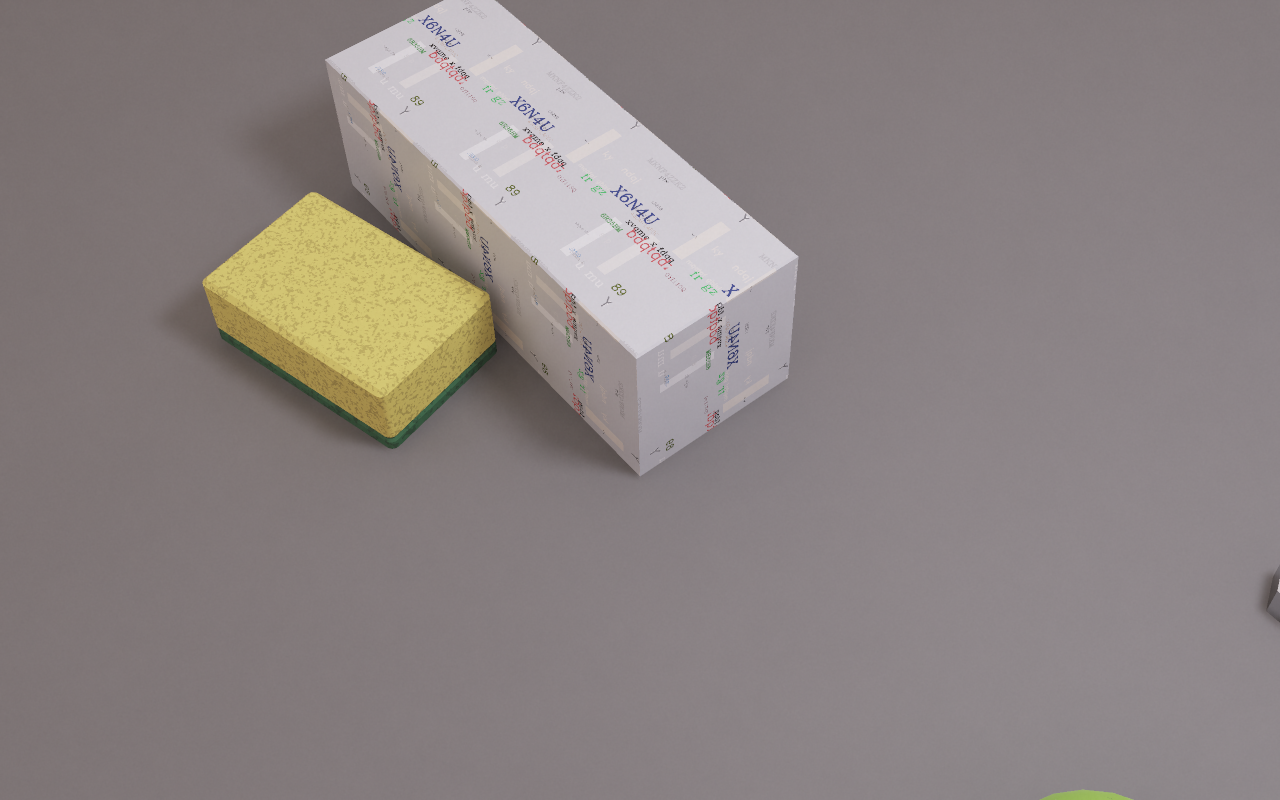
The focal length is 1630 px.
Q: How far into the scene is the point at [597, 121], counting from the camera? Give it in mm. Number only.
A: 616
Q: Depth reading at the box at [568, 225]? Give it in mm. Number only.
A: 583
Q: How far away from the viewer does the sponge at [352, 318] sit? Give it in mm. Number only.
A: 605
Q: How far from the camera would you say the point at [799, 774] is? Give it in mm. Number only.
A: 528
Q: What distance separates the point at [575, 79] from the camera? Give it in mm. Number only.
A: 630
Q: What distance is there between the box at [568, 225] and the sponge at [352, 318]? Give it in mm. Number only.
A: 90
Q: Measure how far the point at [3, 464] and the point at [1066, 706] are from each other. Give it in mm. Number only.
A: 393
